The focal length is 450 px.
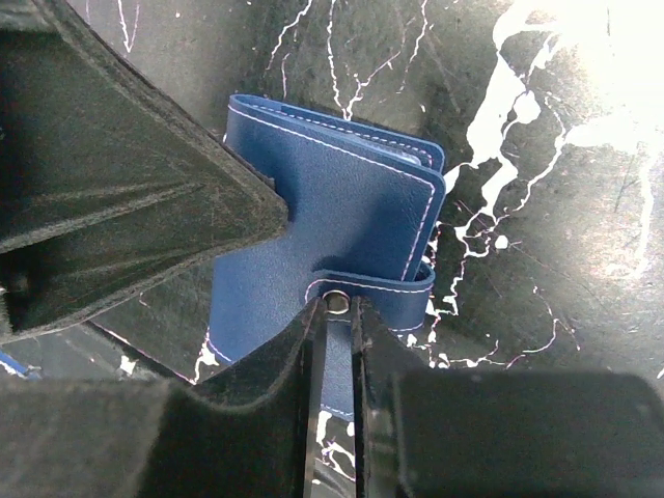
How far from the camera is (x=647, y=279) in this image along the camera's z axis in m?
0.135

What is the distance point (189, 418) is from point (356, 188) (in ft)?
0.347

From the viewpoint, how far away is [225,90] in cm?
16.4

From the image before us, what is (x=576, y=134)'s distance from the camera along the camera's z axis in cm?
12.8

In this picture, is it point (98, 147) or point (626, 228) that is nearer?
point (98, 147)

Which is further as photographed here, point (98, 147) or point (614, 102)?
point (614, 102)

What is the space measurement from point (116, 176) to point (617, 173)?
0.136m

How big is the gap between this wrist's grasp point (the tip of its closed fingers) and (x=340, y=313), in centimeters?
0.8

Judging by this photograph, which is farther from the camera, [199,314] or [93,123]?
[199,314]

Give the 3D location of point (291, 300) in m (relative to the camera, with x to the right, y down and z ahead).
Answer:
(-0.015, 0.019, 0.165)

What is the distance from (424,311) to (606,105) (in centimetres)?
8.3

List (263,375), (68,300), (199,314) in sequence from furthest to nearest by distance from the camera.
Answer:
1. (199,314)
2. (68,300)
3. (263,375)

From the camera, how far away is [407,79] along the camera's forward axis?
0.140 m

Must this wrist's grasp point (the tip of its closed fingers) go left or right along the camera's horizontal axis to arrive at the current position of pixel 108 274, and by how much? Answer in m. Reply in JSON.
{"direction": "left", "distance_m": 0.057}

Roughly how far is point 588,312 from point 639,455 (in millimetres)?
135

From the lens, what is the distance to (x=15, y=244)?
0.296ft

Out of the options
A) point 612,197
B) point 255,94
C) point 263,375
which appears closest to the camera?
point 263,375

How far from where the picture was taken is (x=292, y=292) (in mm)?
163

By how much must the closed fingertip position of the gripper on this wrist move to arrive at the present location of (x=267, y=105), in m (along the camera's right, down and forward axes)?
(-0.024, -0.069, 0.008)

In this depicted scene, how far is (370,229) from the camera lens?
0.143 m

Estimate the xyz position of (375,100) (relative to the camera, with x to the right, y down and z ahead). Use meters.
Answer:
(0.014, -0.048, 0.146)

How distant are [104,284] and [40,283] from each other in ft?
0.042

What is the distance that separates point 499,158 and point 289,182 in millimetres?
67

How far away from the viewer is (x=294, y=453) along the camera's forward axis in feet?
0.270

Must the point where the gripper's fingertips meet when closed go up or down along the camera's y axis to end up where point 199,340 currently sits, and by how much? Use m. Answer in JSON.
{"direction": "down", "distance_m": 0.025}

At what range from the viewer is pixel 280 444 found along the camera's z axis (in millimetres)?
68

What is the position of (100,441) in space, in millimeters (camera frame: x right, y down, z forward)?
(-16, 13, 32)
